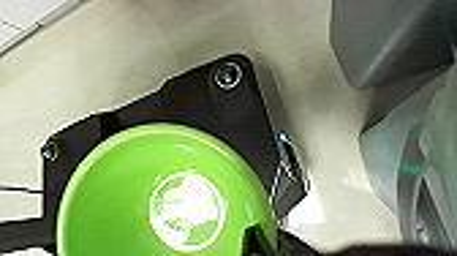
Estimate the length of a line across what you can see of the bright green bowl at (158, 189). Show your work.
Physical size ≈ 12.1 cm
Opposite edges: (66, 189), (262, 189)
Size in pixels = 262 − 66 = 196 px
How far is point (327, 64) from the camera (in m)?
0.701
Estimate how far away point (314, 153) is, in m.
0.688
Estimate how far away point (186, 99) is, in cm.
52.9
